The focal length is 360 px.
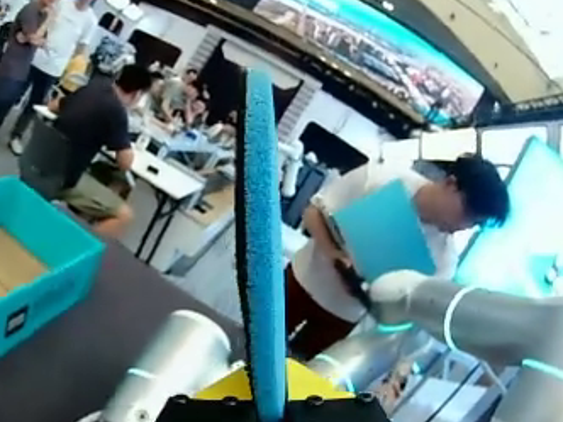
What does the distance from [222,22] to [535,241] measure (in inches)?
285.74

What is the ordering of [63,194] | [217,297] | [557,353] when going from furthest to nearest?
1. [217,297]
2. [63,194]
3. [557,353]

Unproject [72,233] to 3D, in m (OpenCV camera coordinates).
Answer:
(-0.443, 0.044, 0.668)

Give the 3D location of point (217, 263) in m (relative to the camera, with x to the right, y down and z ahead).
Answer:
(-0.570, 0.471, 3.164)

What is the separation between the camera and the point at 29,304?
1.464 feet

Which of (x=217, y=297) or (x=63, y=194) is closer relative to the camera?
(x=63, y=194)

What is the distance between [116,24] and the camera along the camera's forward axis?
665.3 centimetres

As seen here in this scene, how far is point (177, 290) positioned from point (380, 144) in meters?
6.33

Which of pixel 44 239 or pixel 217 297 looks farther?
pixel 217 297

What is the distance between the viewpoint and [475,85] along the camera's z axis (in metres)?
5.69

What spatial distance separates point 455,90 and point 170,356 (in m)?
6.85

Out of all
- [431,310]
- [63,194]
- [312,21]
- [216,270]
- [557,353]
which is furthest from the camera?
[312,21]

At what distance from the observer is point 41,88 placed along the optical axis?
2.56 meters

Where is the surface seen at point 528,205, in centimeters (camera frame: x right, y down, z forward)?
(93.0, -2.7, 112.2)

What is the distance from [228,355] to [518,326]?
14.31 inches

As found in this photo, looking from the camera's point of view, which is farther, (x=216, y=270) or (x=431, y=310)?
(x=216, y=270)

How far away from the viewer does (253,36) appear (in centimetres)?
679.7

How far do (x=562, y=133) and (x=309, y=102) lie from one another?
491.2 centimetres

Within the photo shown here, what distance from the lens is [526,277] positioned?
111.9cm

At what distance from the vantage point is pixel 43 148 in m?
1.56

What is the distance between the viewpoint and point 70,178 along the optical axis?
1.61 meters

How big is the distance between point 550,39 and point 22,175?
20.214 feet

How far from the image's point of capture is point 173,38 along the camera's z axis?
683.1cm
